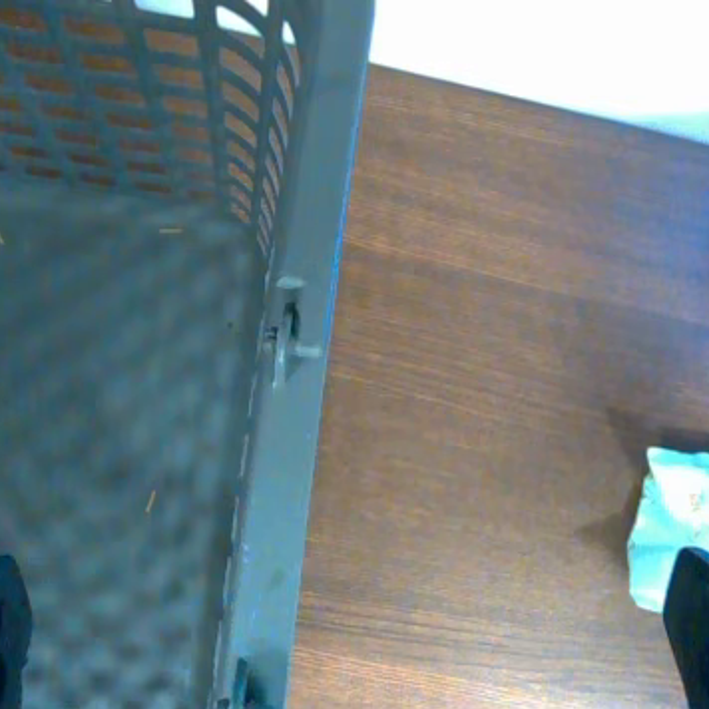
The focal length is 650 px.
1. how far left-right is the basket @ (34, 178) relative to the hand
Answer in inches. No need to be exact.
8 inches to the left.
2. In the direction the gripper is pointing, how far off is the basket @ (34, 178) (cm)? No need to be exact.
Approximately 37 centimetres.
